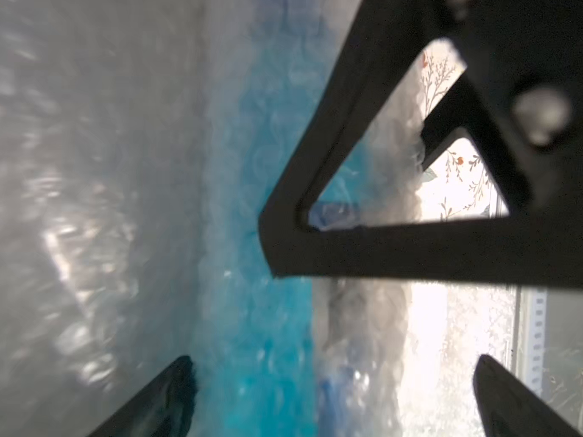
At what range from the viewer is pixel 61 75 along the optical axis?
0.11 meters

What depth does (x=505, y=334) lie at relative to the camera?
0.24 meters

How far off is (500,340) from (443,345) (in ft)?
0.28

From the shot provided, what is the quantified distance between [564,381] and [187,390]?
427mm

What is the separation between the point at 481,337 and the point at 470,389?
0.127 ft

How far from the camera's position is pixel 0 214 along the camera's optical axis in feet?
0.33

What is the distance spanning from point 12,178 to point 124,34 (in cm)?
5.9

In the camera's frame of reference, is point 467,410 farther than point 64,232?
Yes

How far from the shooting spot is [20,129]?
10.2 centimetres

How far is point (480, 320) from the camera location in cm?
21.9

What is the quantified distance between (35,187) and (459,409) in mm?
276

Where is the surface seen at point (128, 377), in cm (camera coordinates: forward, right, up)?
(11.6, -5.8, -5.4)

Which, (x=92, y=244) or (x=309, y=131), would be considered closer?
(x=309, y=131)

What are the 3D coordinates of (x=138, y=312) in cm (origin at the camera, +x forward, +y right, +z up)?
(11.7, -5.6, -3.2)

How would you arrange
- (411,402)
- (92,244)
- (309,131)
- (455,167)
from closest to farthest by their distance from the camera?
(309,131) < (92,244) < (411,402) < (455,167)

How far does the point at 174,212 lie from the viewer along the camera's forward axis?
121 mm

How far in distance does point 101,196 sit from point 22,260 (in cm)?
2.7

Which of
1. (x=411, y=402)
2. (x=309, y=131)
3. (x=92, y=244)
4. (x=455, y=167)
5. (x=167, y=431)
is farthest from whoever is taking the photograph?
(x=455, y=167)

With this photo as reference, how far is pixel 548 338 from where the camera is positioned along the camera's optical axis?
0.28m

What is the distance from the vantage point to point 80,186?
0.11 metres

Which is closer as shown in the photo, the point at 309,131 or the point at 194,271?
the point at 309,131

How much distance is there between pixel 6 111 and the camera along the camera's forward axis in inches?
3.98

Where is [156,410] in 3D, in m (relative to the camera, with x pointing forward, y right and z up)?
(0.083, -0.035, -0.047)
